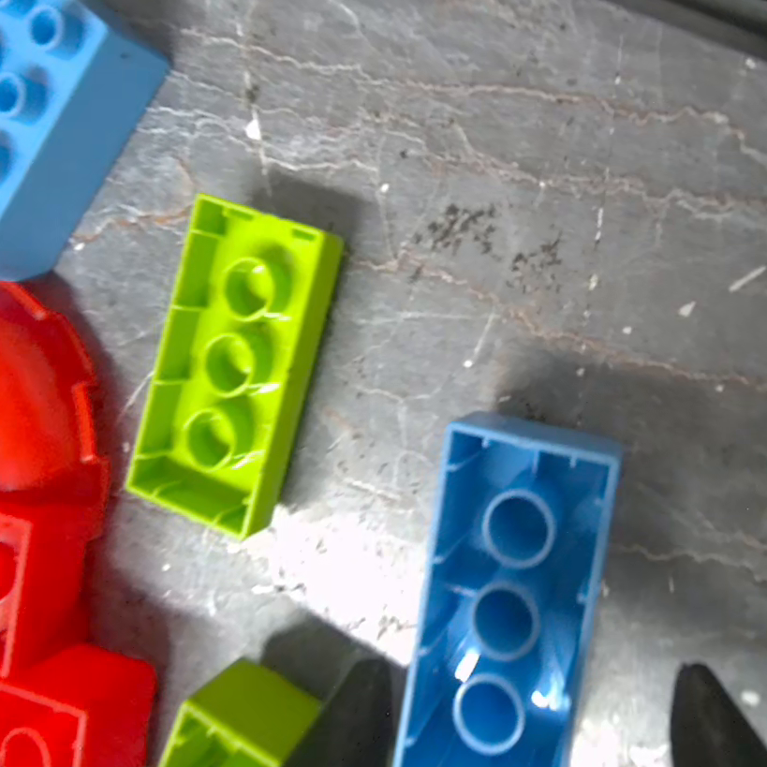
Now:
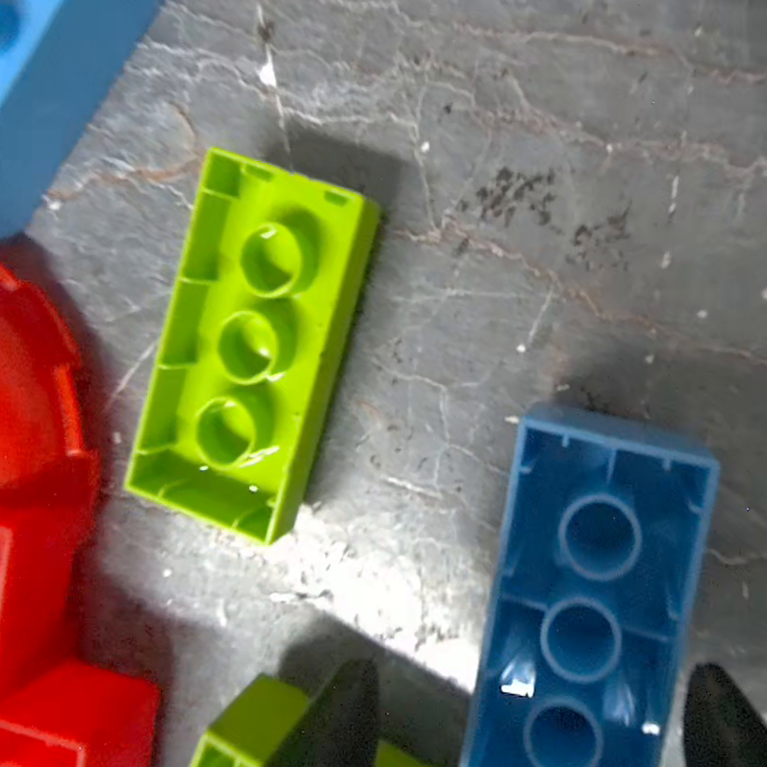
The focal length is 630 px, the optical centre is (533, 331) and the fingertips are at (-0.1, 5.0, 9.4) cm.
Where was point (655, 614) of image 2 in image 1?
[569, 599]
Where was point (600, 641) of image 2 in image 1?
[525, 624]
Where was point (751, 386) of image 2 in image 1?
[672, 395]
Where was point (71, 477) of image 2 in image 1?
[85, 480]
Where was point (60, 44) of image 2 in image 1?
[78, 113]
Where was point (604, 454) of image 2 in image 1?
[527, 456]
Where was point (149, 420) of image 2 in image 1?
[147, 428]
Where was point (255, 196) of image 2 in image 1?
[238, 234]
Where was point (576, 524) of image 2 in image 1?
[497, 517]
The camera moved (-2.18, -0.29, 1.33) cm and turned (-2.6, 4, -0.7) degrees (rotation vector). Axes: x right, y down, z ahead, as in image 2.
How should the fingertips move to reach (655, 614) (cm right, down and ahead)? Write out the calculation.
Match in image 1: (569, 599)
Lens distortion: small
With the camera's turn undone = (569, 599) rotated by (2.6, -4, 0.7) degrees = (522, 566)
Shift in x = 522 - 655 = -133 px
Pixels from centre = 522 - 533 = -11 px
Depth = (focal length · move right - pixels from centre · move ahead) / shift = (630 · (-2.18) - (-11) · 1.33) / (-133) = (-1373.4 - (-14.63)) / (-133) = -1358.77 / (-133) = 10.2 cm
Right of the camera ≈ 2.0 cm
Down from the camera ≈ 4.3 cm
From the fingertips = (right, down, depth) - fingertips = (2.0, 4.3, 10.2) - (-0.1, 5.0, 9.4) = (2.1, -0.7, 0.8) cm
Between the fingers? maybe
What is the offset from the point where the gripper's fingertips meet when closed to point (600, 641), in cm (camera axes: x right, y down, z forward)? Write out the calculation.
Match in image 1: (525, 624)
Lens distortion: small
With the camera's turn undone = (525, 624) rotated by (2.6, -4, 0.7) degrees = (478, 590)
Shift in x = 478 - 600 = -122 px
Pixels from centre = 478 - 533 = -55 px
Depth = (focal length · move right - pixels from centre · move ahead) / shift = (630 · (-2.18) - (-55) · 1.33) / (-122) = (-1373.4 - (-73.15)) / (-122) = -1300.25 / (-122) = 10.7 cm
Right of the camera ≈ 1.2 cm
Down from the camera ≈ 4.9 cm
From the fingertips = (right, down, depth) - fingertips = (1.2, 4.9, 10.7) - (-0.1, 5.0, 9.4) = (1.3, -0.1, 1.3) cm
Between the fingers? maybe
